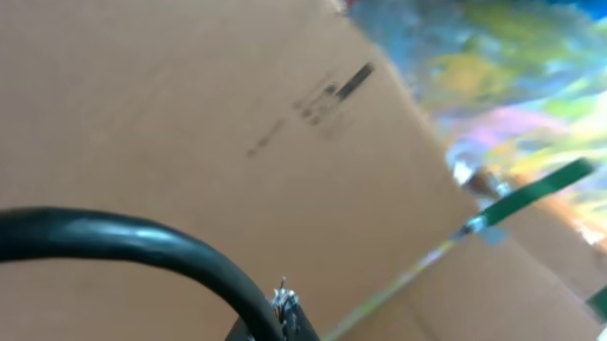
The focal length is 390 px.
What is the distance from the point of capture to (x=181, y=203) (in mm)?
574

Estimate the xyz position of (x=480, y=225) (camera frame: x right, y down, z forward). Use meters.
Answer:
(0.462, 0.145, 1.032)

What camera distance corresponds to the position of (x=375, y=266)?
0.955 metres

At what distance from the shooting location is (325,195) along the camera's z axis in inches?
28.00

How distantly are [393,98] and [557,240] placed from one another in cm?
60.2

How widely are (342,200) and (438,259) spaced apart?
46.3 centimetres

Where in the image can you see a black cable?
(75, 232)

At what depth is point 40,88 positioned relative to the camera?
400 millimetres

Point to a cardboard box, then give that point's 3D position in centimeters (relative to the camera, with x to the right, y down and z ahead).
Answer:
(134, 88), at (-19.9, -9.7, 44.4)

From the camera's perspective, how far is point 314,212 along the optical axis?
2.381 ft

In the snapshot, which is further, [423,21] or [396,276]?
[423,21]

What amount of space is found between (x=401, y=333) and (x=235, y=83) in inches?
32.41

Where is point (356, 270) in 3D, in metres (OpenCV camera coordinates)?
(0.125, 0.240, 0.923)

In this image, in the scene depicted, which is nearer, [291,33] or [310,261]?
[291,33]

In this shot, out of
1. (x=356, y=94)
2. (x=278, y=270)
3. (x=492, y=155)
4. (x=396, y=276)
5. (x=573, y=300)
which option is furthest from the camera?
(x=492, y=155)

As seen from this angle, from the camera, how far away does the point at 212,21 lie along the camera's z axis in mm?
443

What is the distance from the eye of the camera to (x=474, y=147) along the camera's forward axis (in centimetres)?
113.9

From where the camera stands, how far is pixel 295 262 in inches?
31.29

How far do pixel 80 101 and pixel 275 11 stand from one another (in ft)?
0.828
